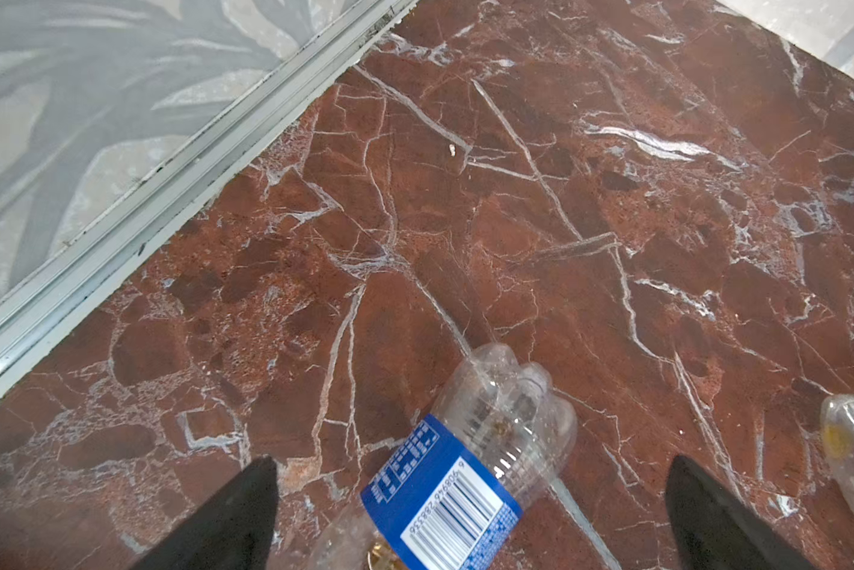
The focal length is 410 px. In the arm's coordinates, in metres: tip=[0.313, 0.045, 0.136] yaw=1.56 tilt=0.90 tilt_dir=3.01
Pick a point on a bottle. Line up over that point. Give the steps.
Bottle: at (474, 466)
Going straight down, the gripper lands at: (440, 472)
Gap right in the picture ≈ 0.013 m
Gap up in the picture ≈ 0.002 m
Picture right, in the arm's axes = (cos(yaw), sin(yaw)) = (cos(1.56), sin(1.56)) = (0.011, 1.000)
Picture up, in the arm's axes = (-sin(yaw), cos(yaw)) = (-1.000, 0.011)
Move = gap right × picture right + gap up × picture up = 0.013 × (0.011, 1.000) + 0.002 × (-1.000, 0.011) = (-0.002, 0.013) m
New position = tip + move = (0.313, 0.045) + (-0.002, 0.013) = (0.311, 0.058) m
Length of the move = √((-0.002)² + 0.013²) = 0.013 m
Lined up already (within 0.02 m)? 0.013 < 0.02, so yes
